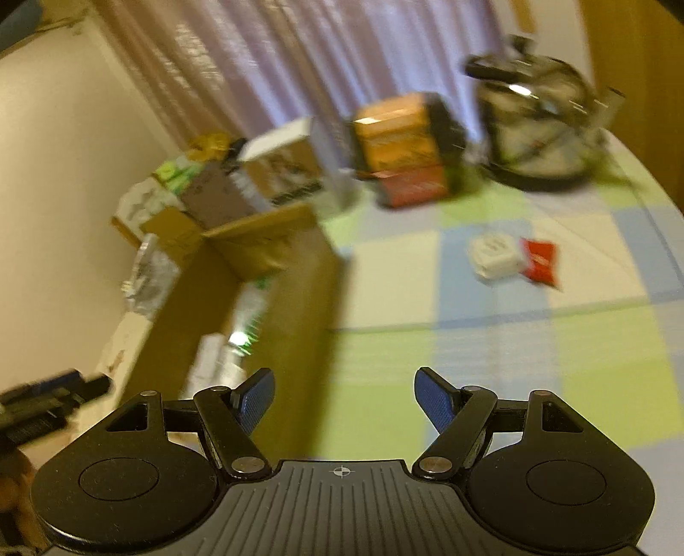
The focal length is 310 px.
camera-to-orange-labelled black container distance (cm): 45
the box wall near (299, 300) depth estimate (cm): 37
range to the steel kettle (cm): 36
